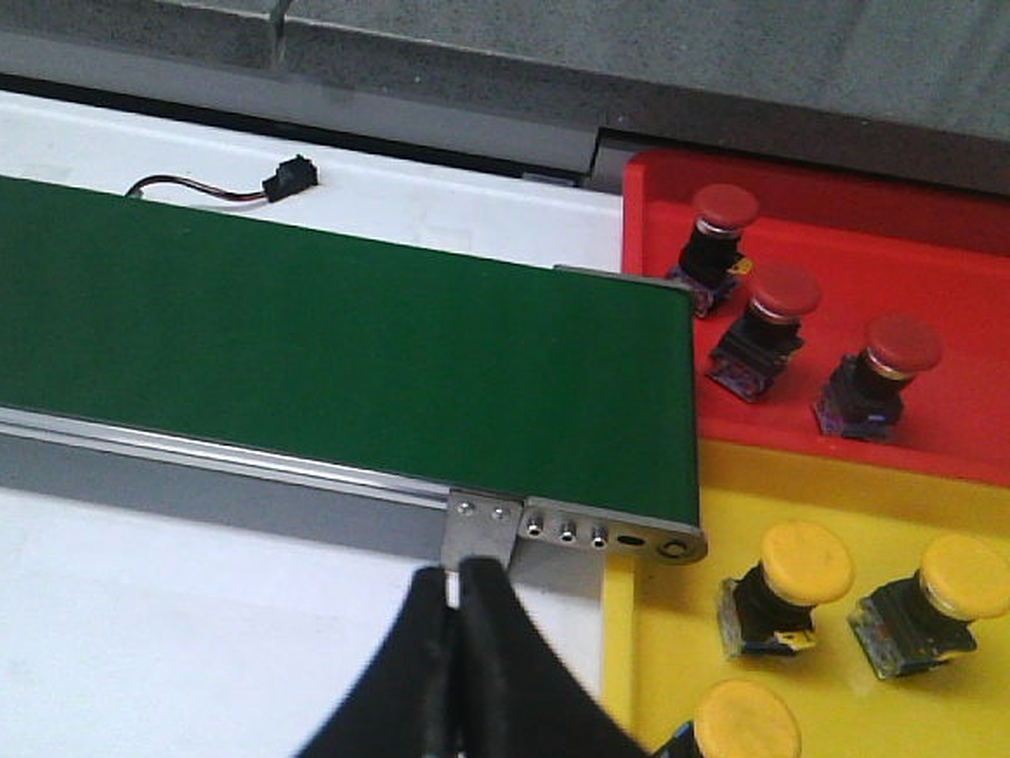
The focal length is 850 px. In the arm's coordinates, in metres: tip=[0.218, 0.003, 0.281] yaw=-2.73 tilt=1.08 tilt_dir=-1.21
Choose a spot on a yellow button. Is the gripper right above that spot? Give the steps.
Yellow button: pixel (745, 729)
Going straight down, the gripper lands: below the image
Gap right in the image ≈ 0.116 m
Gap up in the image ≈ 0.059 m
Image right, in the arm's axes = (cos(yaw), sin(yaw)) = (cos(-2.73), sin(-2.73)) = (-0.916, -0.400)
Image up, in the arm's axes = (-sin(yaw), cos(yaw)) = (0.400, -0.916)
Move = gap right × image right + gap up × image up = 0.116 × (-0.916, -0.400) + 0.059 × (0.400, -0.916) = (-0.083, -0.100) m
Target = tip + move = (0.218, 0.003) + (-0.083, -0.100) = (0.135, -0.097) m
Distance to move = √((-0.083)² + (-0.100)²) = 0.130 m
Lined up (within 0.02 m)? 0.130 ≥ 0.02, so no
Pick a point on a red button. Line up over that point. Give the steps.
Red button: pixel (726, 207)
Going straight down, the gripper lands: below the image
Gap right in the image ≈ 0.173 m
Gap up in the image ≈ 0.356 m
Image right, in the arm's axes = (cos(yaw), sin(yaw)) = (cos(-2.73), sin(-2.73)) = (-0.916, -0.400)
Image up, in the arm's axes = (-sin(yaw), cos(yaw)) = (0.400, -0.916)
Move = gap right × image right + gap up × image up = 0.173 × (-0.916, -0.400) + 0.356 × (0.400, -0.916) = (-0.016, -0.395) m
Target = tip + move = (0.218, 0.003) + (-0.016, -0.395) = (0.202, -0.392) m
Distance to move = √((-0.016)² + (-0.395)²) = 0.395 m
Lined up to begin with (within 0.02 m)? 0.395 ≥ 0.02, so no
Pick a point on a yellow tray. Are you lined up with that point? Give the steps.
Yellow tray: pixel (908, 753)
Going straight down, the gripper lands: below the image
Gap right in the image ≈ 0.218 m
Gap up in the image ≈ 0.078 m
Image right, in the arm's axes = (cos(yaw), sin(yaw)) = (cos(-2.73), sin(-2.73)) = (-0.916, -0.400)
Image up, in the arm's axes = (-sin(yaw), cos(yaw)) = (0.400, -0.916)
Move = gap right × image right + gap up × image up = 0.218 × (-0.916, -0.400) + 0.078 × (0.400, -0.916) = (-0.168, -0.159) m
Target = tip + move = (0.218, 0.003) + (-0.168, -0.159) = (0.050, -0.156) m
Distance to move = √((-0.168)² + (-0.159)²) = 0.231 m
Lined up (within 0.02 m)? 0.231 ≥ 0.02, so no
